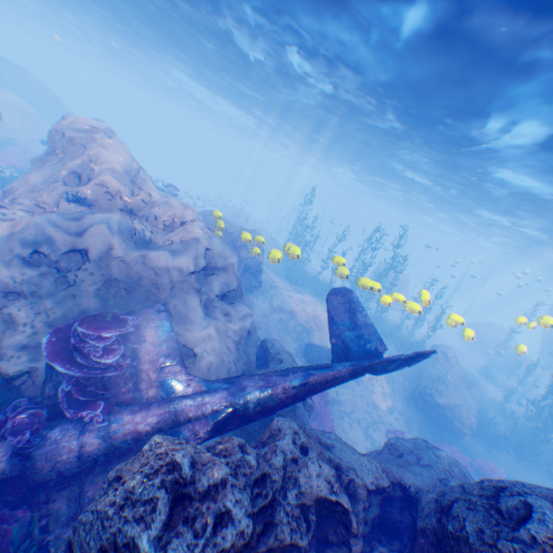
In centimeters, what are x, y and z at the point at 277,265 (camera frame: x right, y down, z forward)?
(12, -102, 2611)

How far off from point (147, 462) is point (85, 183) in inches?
385

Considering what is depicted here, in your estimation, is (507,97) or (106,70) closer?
(507,97)

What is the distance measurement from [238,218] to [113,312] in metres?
24.0

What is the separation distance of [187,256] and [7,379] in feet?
15.6

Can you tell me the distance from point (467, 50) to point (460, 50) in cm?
24

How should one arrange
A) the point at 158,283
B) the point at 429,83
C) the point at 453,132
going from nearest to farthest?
the point at 158,283
the point at 429,83
the point at 453,132

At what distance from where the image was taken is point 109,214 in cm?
767

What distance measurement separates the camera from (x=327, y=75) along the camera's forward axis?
14.6 m

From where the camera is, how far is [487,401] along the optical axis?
19.3 metres

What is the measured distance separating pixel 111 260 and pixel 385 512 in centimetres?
844

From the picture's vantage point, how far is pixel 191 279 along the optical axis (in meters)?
8.21

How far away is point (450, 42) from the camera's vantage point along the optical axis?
8.89 m

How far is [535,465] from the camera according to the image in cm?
1566

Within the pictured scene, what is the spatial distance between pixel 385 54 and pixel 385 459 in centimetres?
1397

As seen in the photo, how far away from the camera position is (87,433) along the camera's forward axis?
16.7 feet

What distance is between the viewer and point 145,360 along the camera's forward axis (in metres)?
6.00

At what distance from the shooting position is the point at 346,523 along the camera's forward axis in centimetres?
429

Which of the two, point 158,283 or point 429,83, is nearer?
point 158,283

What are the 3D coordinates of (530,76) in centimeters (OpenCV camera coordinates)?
(801, -630, 870)

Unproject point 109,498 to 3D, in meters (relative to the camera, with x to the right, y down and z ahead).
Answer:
(-2.02, 2.68, 3.33)

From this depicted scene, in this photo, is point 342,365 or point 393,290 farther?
point 393,290

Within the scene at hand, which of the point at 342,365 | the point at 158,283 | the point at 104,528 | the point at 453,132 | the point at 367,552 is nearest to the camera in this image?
the point at 104,528
